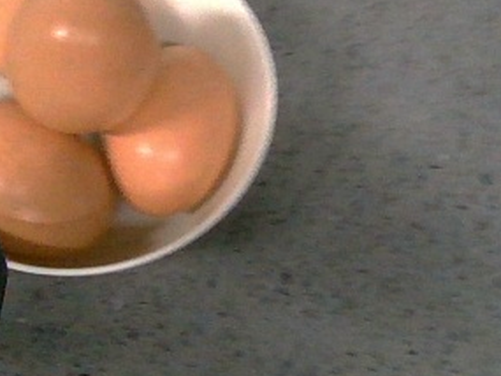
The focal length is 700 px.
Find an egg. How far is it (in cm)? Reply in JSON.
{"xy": [171, 153], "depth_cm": 20.9}
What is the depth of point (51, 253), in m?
0.197
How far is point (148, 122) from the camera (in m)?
0.214
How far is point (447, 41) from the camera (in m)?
0.301
